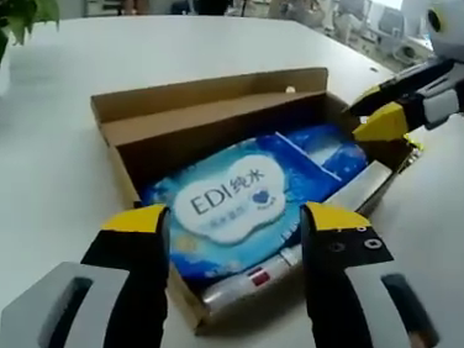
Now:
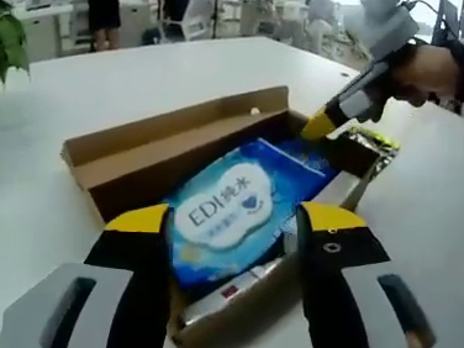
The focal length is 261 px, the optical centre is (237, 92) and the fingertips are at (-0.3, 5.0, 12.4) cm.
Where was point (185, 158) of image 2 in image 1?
[216, 128]
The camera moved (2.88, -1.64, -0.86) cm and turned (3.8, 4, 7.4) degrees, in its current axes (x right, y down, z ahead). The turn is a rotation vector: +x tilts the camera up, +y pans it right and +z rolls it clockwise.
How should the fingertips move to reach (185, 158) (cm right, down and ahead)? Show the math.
In image 1: (216, 128)
Lens distortion: too large to triangulate
Estimated depth ~ 26.9 cm
Right of the camera ~ -5.6 cm
Down from the camera ~ 7.1 cm
Offset = (right, down, depth) - fingertips = (-5.6, 7.1, 26.9) - (-0.3, 5.0, 12.4) = (-5.3, 2.1, 14.5) cm
Between the fingers? no
